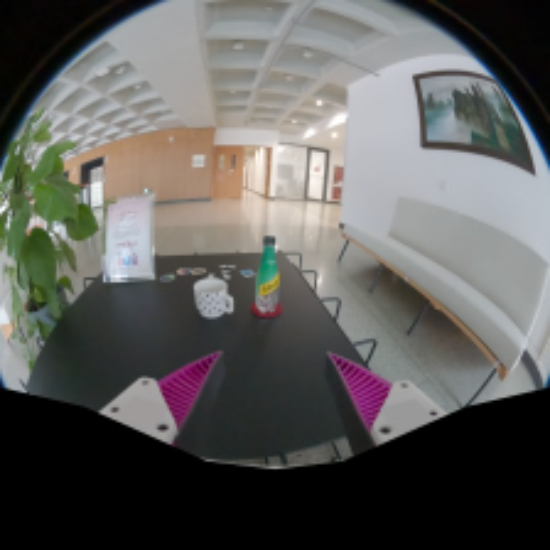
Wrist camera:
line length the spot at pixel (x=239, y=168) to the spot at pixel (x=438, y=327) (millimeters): 7920
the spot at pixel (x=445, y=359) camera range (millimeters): 835
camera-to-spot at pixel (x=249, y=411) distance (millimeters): 315
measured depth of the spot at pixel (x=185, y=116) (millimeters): 4385
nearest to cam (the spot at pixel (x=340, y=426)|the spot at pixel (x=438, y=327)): spot at pixel (x=340, y=426)
